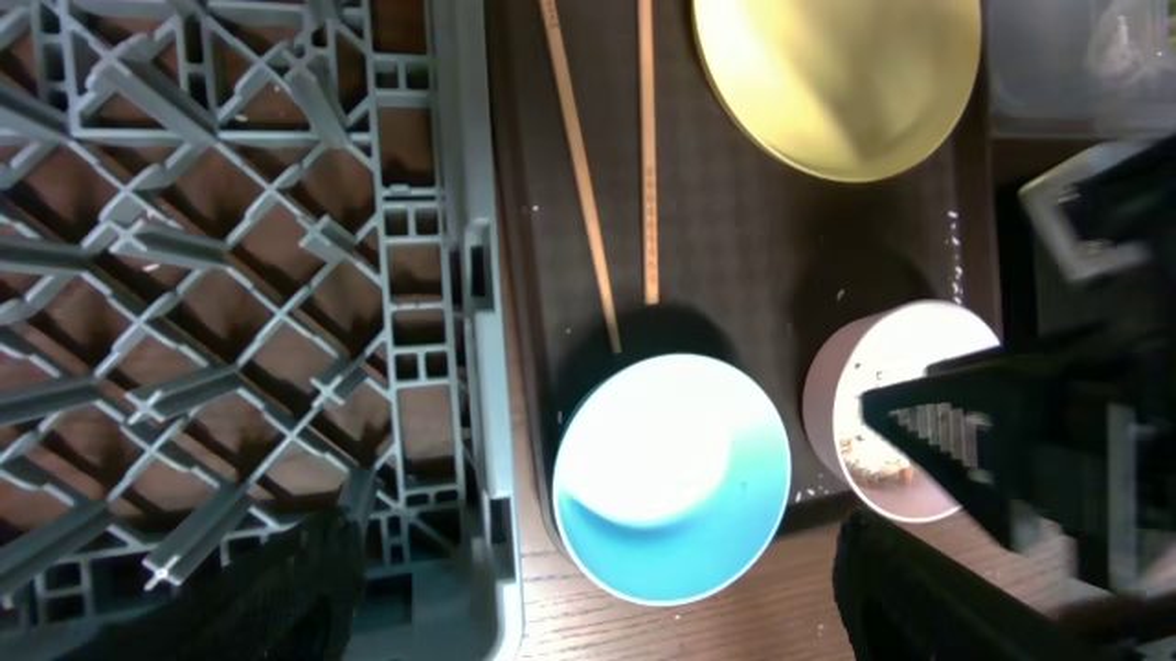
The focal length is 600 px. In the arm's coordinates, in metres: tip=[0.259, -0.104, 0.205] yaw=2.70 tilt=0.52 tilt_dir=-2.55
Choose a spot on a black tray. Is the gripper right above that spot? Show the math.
Black tray: pixel (798, 254)
Where the gripper would land: (494, 424)
Offset right in the image ≈ 0.186 m
Offset up in the image ≈ 0.078 m
Image right, in the arm's axes = (cos(yaw), sin(yaw)) = (cos(2.70), sin(2.70)) = (-0.904, 0.427)
Image up, in the arm's axes = (-sin(yaw), cos(yaw)) = (-0.427, -0.904)
Move = offset right · image right + offset up · image up = 0.186 · (-0.904, 0.427) + 0.078 · (-0.427, -0.904) = (-0.201, 0.009) m
New position = tip + move = (0.259, -0.104) + (-0.201, 0.009) = (0.058, -0.095) m
Length of the move = √((-0.201)² + 0.009²) = 0.201 m
Lined up (within 0.02 m)? 0.201 ≥ 0.02, so no
